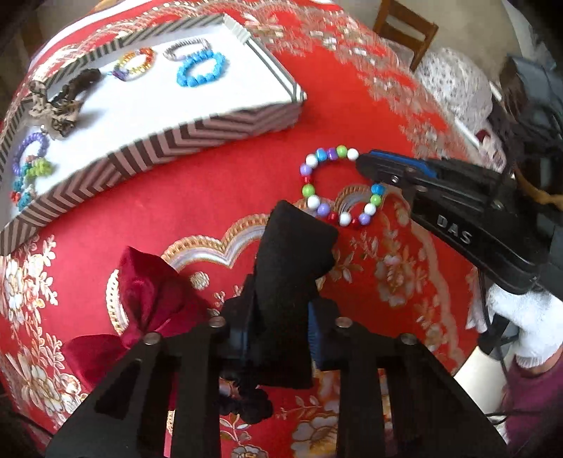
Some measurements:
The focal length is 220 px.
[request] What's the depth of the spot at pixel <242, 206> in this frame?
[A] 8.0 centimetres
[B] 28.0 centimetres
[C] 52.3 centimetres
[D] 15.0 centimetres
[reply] [D] 15.0 centimetres
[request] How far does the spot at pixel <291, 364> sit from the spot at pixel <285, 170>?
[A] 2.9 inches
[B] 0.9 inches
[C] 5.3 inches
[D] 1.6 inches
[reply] [C] 5.3 inches
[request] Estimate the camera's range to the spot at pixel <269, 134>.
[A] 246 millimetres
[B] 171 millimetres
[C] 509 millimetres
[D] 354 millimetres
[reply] [B] 171 millimetres
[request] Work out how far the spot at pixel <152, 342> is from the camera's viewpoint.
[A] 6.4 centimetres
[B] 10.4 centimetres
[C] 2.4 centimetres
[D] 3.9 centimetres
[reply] [A] 6.4 centimetres
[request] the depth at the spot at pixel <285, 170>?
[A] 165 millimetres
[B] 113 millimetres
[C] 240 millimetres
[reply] [A] 165 millimetres
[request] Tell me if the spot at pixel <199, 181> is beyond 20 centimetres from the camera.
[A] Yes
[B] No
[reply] [B] No
